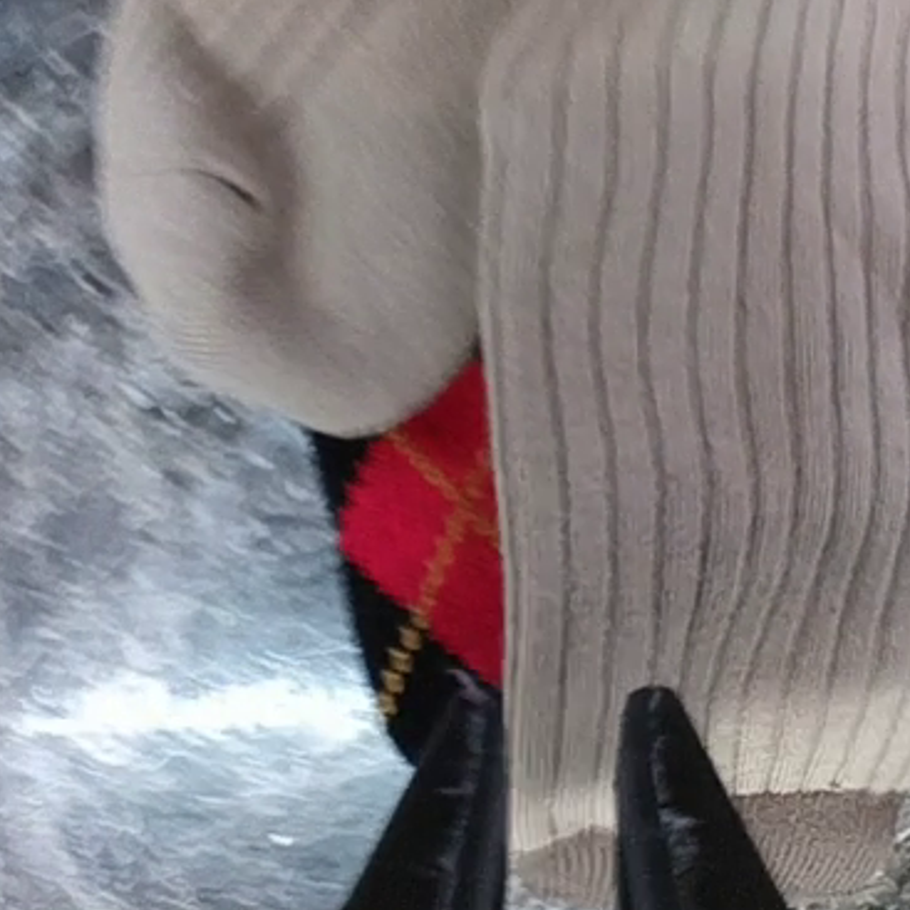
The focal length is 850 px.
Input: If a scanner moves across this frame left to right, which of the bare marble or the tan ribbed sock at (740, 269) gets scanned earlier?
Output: the bare marble
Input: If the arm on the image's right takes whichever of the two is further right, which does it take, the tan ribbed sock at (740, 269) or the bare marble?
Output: the tan ribbed sock
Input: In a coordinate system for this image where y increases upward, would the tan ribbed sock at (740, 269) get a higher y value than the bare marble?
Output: yes
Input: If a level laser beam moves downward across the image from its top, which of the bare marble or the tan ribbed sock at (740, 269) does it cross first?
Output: the tan ribbed sock
